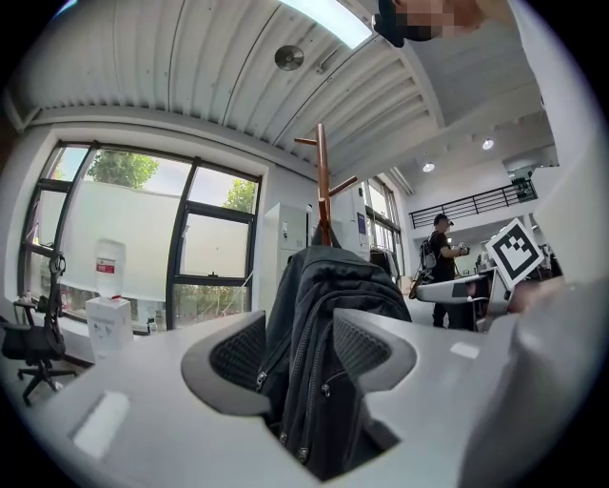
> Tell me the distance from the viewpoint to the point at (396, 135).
Estimated at 1.55 m.
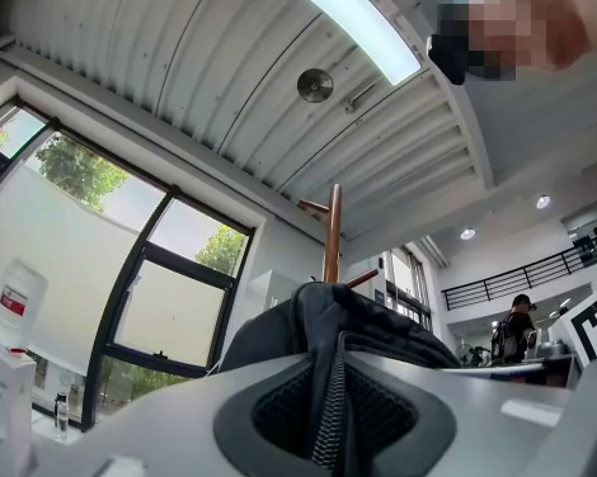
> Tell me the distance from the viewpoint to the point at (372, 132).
Estimated at 1.48 m.
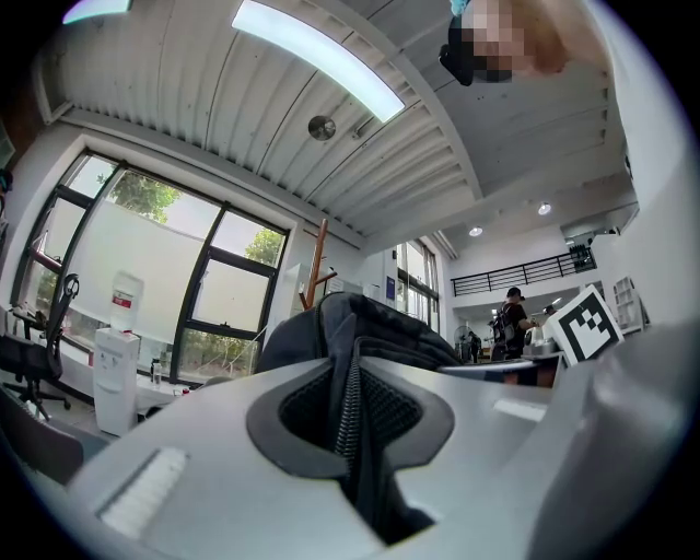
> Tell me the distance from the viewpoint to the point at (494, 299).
Estimated at 5.62 m.
